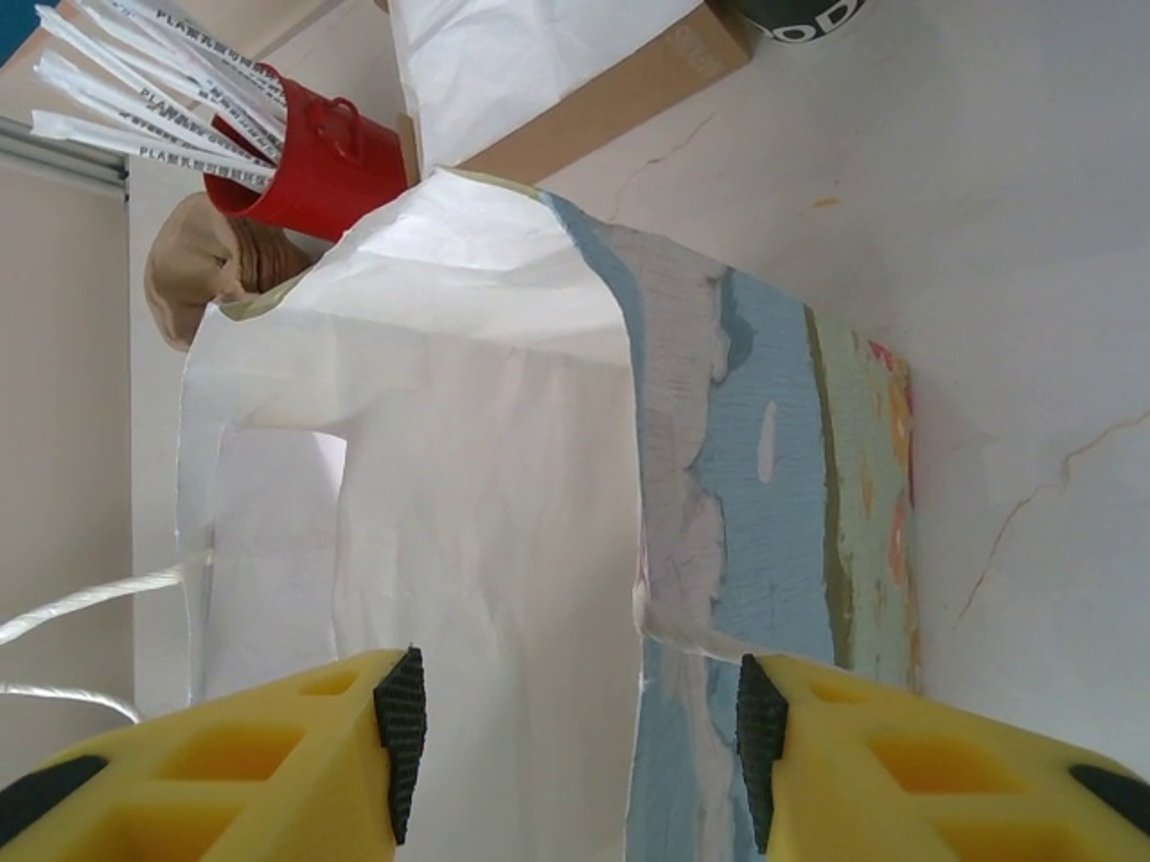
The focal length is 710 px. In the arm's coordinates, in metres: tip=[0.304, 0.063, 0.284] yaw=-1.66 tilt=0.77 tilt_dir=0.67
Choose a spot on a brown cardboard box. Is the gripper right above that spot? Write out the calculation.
Brown cardboard box: at (696, 52)
Spot straight below the gripper: (900, 542)
Gap right in the image ≈ -0.090 m
Gap up in the image ≈ 0.242 m
Image right, in the arm's axes = (cos(yaw), sin(yaw)) = (cos(-1.66), sin(-1.66)) = (-0.089, -0.996)
Image up, in the arm's axes = (-sin(yaw), cos(yaw)) = (0.996, -0.089)
Move = gap right · image right + gap up · image up = -0.090 · (-0.089, -0.996) + 0.242 · (0.996, -0.089) = (0.249, 0.068) m
Goal = tip + move = (0.304, 0.063) + (0.249, 0.068) = (0.553, 0.131) m
Distance to move = √(0.249² + 0.068²) = 0.258 m
Lined up (within 0.02 m)? 0.258 ≥ 0.02, so no
